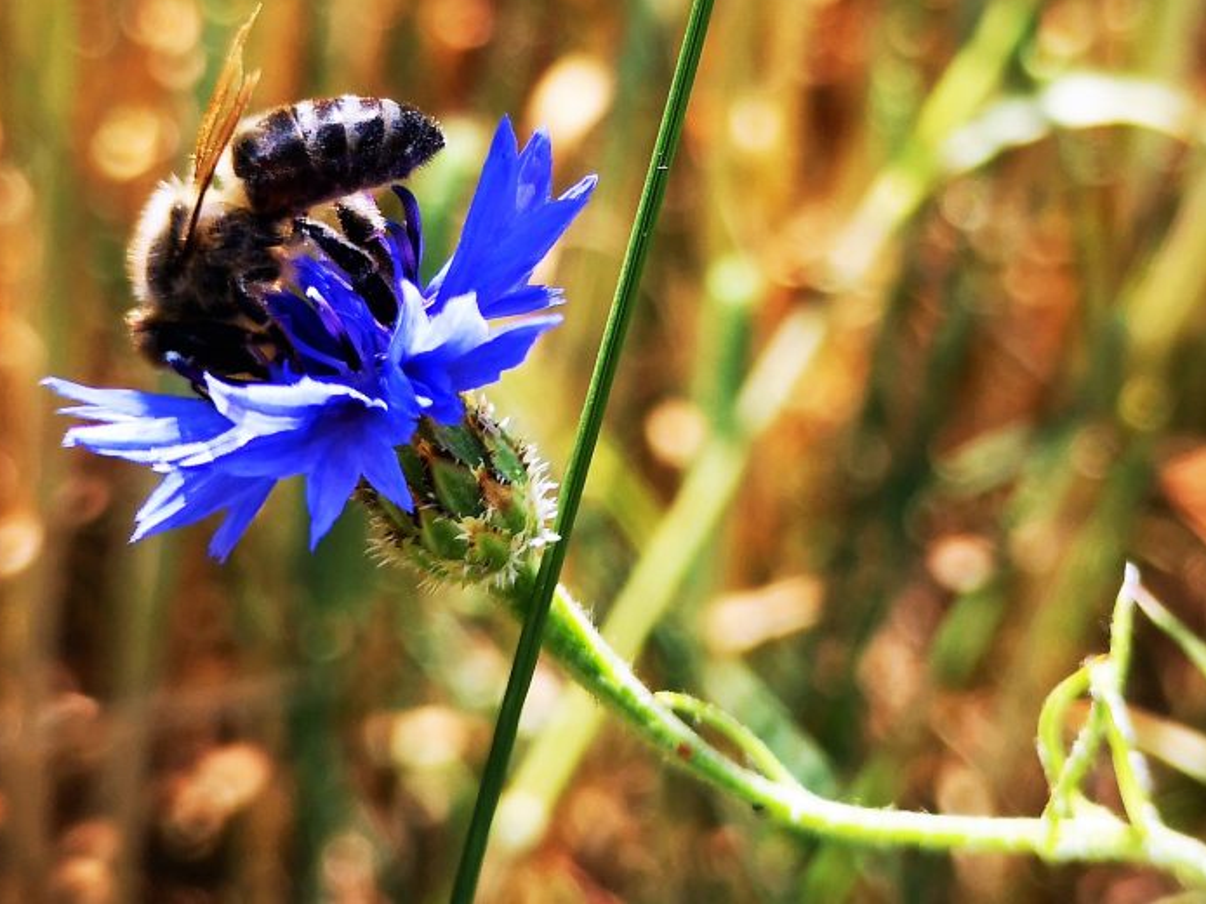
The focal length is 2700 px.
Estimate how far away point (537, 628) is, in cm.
13.0
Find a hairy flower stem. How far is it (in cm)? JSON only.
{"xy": [869, 823], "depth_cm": 13.1}
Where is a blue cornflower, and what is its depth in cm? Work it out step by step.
Location: (348, 365)
Endpoints: (134, 520), (595, 183)
Size in the image = √((595 − 134)² + (520 − 183)²) = 571 px
True size ≈ 2.7 cm
Depth = focal length × true size / size in the image = 2700 × 2.7 / 571 = 12.8 cm
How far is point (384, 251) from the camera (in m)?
0.140
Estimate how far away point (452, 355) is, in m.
0.128
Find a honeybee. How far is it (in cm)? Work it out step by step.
Location: (266, 221)
Endpoints: (143, 353), (381, 99)
Size in the image = √((381 − 143)² + (353 − 99)²) = 348 px
True size ≈ 1.9 cm
Depth = focal length × true size / size in the image = 2700 × 1.9 / 348 = 14.7 cm
